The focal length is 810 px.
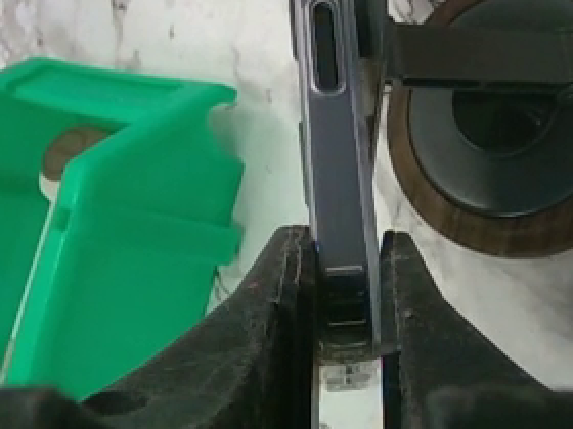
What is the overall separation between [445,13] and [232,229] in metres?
0.112

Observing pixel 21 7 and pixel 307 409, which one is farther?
pixel 21 7

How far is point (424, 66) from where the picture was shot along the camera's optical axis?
19.0cm

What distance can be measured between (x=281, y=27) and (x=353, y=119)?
0.190m

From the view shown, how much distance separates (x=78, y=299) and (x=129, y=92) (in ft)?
0.274

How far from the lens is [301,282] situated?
0.379 ft

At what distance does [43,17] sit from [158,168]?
18.6cm

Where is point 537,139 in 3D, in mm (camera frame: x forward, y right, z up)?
(228, 74, 22)

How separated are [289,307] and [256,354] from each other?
0.015m

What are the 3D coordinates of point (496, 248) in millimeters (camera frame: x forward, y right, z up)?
(240, 64, -10)

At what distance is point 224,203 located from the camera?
308mm

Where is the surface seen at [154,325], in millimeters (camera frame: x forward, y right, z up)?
(293, -45, -39)

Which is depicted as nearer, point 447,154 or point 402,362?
point 402,362

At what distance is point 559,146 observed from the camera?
0.736 feet

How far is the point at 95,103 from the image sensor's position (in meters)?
0.308

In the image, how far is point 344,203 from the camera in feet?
0.432

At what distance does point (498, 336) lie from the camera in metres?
0.240

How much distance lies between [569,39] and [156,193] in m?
0.144

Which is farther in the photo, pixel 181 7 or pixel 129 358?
pixel 181 7

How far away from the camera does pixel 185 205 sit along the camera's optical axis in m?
0.291

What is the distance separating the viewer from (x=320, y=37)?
14.1 centimetres

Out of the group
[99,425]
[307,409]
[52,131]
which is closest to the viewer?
[99,425]

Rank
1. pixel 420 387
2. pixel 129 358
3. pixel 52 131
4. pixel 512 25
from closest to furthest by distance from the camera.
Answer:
pixel 420 387
pixel 512 25
pixel 129 358
pixel 52 131
